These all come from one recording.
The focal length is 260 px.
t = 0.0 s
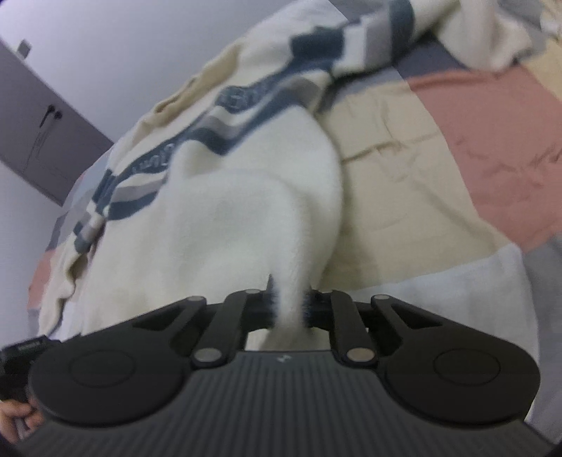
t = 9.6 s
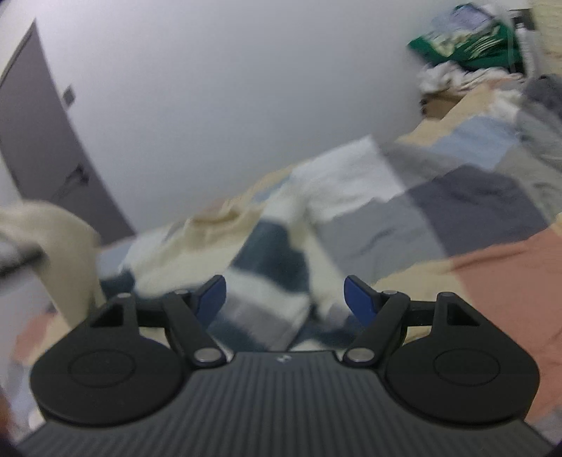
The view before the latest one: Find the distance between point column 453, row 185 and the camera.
about 17.5 cm
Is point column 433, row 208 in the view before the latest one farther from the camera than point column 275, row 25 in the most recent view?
no
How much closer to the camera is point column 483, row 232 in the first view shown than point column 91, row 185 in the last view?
95.6 cm
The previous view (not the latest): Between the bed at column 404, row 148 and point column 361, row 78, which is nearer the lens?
the bed at column 404, row 148
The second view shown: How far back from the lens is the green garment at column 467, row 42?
about 62.3 cm
